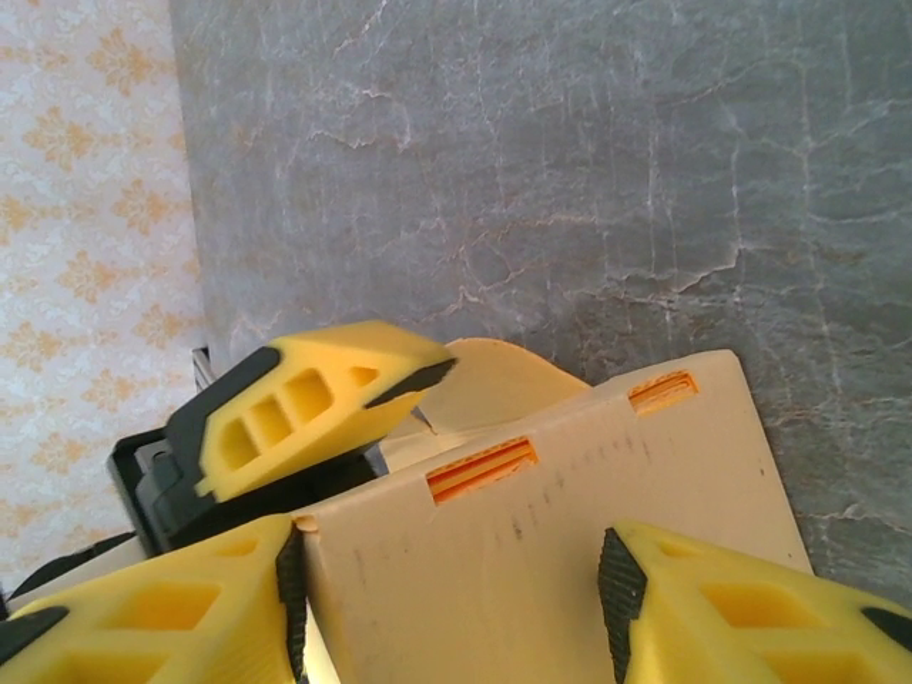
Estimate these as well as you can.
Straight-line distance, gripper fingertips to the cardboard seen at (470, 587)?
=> 0.009 m
